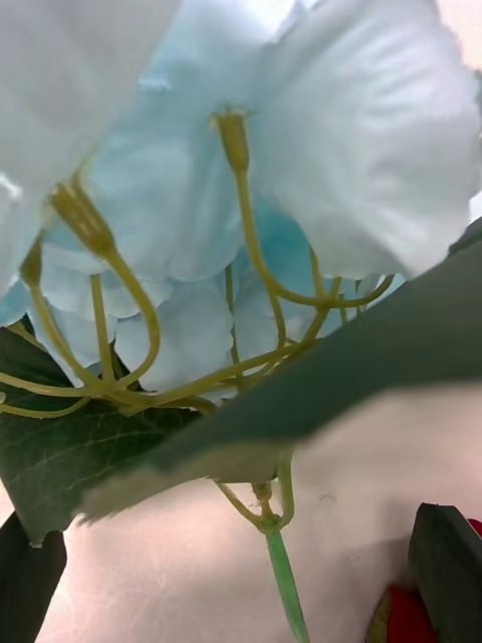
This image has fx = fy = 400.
[request] From where this photo was taken, how far away is the blue flower @ (252,180)?
[reply] It's about 2.6 inches away.
[request] Depth reading at point (358,617)?
[reply] 5.4 inches.
[request] Which of the two, point (85,439) or point (272,592), is further from the camera?
[reply] Point (272,592) sits farther back.
[request] Find the depth of point (391,501).
[reply] Estimated at 5.4 inches.
